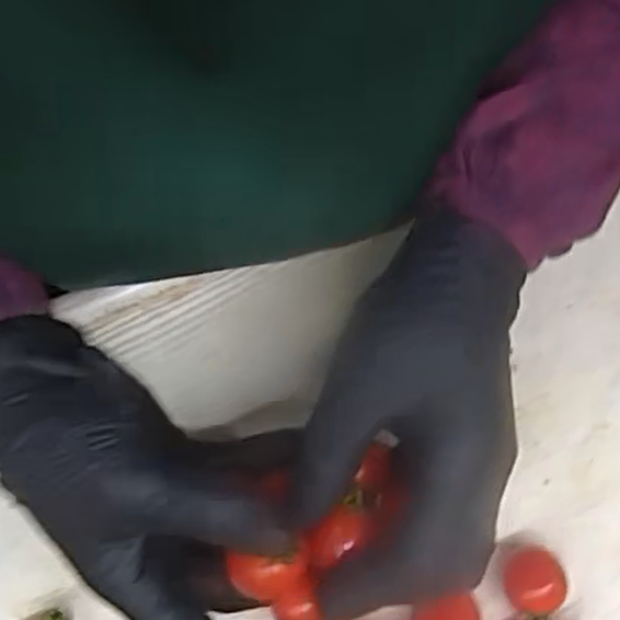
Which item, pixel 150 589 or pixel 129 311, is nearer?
pixel 150 589

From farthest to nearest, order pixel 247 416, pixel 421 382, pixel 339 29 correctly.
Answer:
1. pixel 247 416
2. pixel 421 382
3. pixel 339 29

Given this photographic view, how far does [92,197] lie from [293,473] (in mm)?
117

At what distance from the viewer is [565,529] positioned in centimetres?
34.9

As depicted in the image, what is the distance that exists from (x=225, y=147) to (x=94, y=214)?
0.158 ft

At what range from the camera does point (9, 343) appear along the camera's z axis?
0.281m

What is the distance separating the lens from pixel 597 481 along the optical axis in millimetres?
359

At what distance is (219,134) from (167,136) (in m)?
0.016

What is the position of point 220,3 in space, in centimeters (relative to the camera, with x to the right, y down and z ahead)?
(-2.4, -8.2, 22.9)

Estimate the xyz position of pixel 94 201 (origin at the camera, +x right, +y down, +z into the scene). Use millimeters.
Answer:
(-69, -35, 269)

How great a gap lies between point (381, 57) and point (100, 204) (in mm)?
100

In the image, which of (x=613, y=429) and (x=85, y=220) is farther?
(x=613, y=429)

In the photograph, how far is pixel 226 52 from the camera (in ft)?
0.789

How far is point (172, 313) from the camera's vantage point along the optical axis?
1.253 feet

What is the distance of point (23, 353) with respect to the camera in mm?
281

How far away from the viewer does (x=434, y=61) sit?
0.834ft

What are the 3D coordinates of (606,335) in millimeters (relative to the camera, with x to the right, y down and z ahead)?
(139, 12, 388)

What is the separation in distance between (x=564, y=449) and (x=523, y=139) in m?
0.150

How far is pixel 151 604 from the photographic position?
0.270 meters

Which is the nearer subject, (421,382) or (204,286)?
(421,382)

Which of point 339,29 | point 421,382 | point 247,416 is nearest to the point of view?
point 339,29

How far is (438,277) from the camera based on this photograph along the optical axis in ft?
0.911

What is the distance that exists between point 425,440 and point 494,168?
0.316 ft
